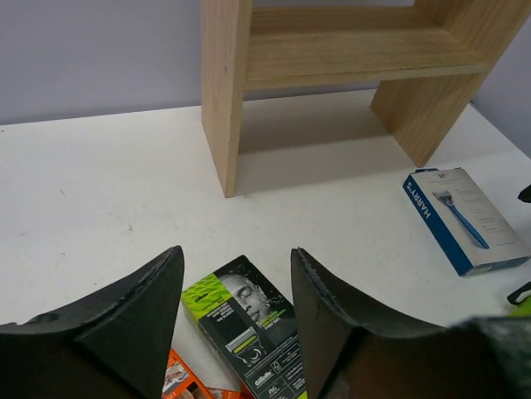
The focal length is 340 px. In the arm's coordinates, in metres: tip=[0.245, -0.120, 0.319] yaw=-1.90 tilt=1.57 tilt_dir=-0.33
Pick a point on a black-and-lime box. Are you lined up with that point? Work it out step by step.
Black-and-lime box: at (244, 317)
Going straight down, the gripper lands at: (218, 394)
Offset right in the image ≈ 0.023 m
Offset up in the image ≈ 0.072 m
Image right, in the arm's axes = (cos(yaw), sin(yaw)) = (cos(-1.90), sin(-1.90)) = (-0.323, -0.946)
Image up, in the arm's axes = (-sin(yaw), cos(yaw)) = (0.946, -0.323)
Move = offset right · image right + offset up · image up = 0.023 · (-0.323, -0.946) + 0.072 · (0.946, -0.323) = (0.061, -0.045) m
New position = tip + move = (0.245, -0.120) + (0.061, -0.045) = (0.306, -0.165) m
Distance to move = √(0.061² + (-0.045)²) = 0.076 m
Lined up (within 0.02 m)? 0.076 ≥ 0.02, so no
